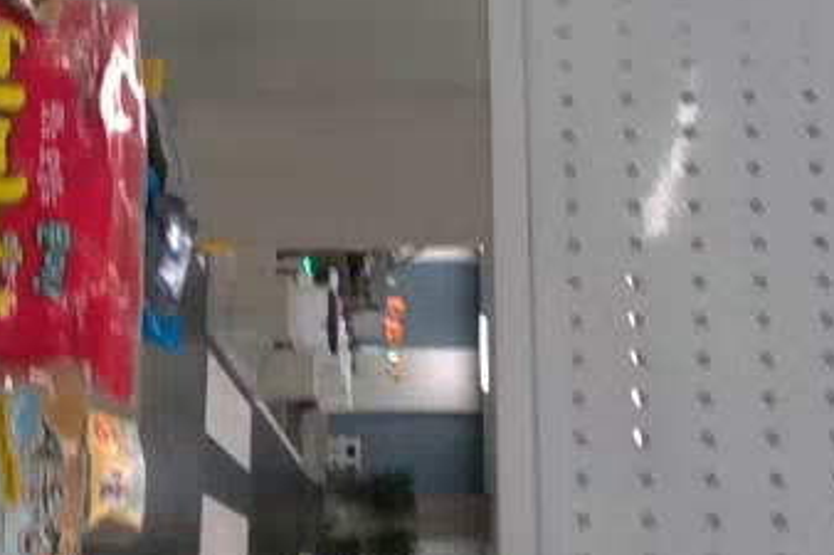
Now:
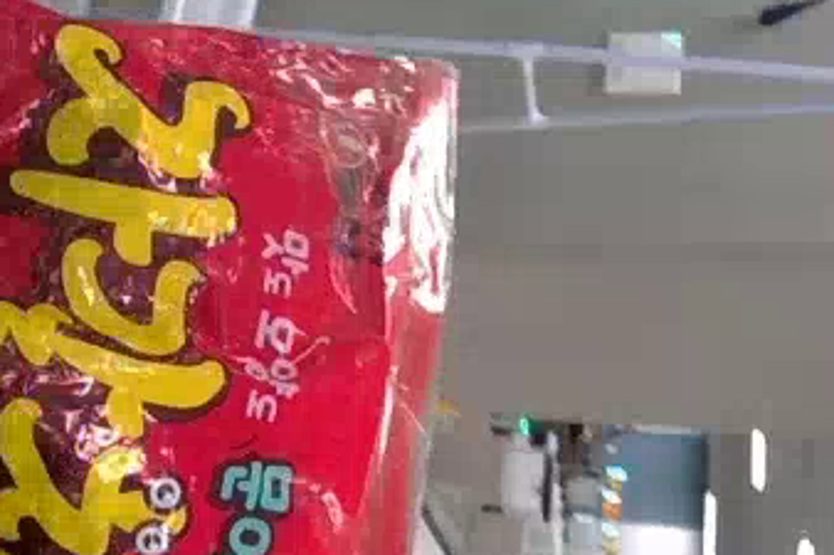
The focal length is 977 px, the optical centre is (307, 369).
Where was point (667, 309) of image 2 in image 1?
[396, 144]
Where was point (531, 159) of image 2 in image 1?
[269, 14]
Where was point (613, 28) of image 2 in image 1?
out of view
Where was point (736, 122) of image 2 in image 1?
out of view
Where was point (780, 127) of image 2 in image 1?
out of view
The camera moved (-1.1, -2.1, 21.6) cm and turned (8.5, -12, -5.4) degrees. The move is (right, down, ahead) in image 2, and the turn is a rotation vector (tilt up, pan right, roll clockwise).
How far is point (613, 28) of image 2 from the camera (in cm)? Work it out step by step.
Match in image 1: out of view, so can't triangulate
Depth ≈ 165.1 cm
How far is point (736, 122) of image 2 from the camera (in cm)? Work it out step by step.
Match in image 1: out of view, so can't triangulate
Depth ≈ 148.6 cm
